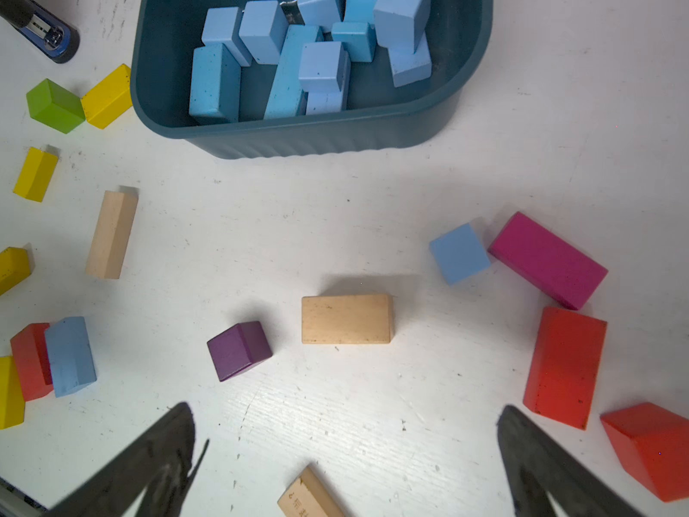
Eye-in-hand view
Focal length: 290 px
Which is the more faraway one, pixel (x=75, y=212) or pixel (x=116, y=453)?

Pixel (x=75, y=212)

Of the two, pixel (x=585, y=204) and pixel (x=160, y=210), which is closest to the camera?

Pixel (x=585, y=204)

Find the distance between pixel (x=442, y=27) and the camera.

22.8 cm

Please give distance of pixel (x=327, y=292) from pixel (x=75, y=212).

28.2 cm

